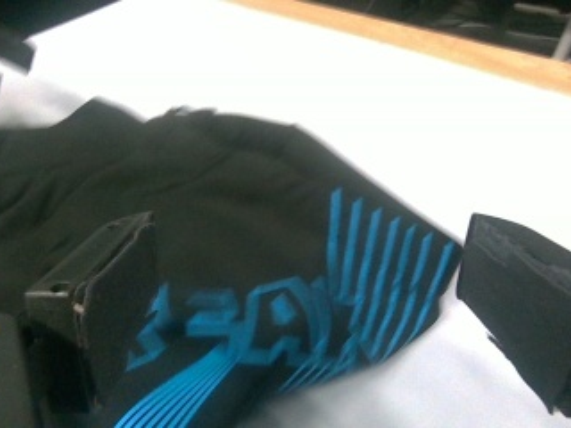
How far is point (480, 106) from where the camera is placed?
1.040 ft

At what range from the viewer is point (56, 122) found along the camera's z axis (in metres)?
0.350

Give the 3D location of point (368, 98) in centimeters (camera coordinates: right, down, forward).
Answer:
(7.1, -9.9, 33.6)

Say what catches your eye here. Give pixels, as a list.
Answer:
- blue lettering [248,312]

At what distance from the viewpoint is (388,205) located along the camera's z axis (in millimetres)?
230

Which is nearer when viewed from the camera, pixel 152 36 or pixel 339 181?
pixel 339 181

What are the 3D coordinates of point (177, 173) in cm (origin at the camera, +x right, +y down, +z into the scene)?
(-7.5, -2.8, 26.8)

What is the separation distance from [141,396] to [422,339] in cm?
13.2

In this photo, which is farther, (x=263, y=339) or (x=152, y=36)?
(x=152, y=36)

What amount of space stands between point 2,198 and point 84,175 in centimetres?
5.7

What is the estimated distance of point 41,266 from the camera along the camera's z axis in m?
0.223

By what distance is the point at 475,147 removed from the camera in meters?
0.283

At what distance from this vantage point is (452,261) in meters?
0.207

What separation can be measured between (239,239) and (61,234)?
11.9 centimetres

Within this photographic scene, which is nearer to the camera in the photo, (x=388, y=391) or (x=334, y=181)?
(x=388, y=391)

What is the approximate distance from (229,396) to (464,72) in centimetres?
33.4

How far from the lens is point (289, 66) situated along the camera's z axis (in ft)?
1.266

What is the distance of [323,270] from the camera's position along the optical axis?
0.681ft
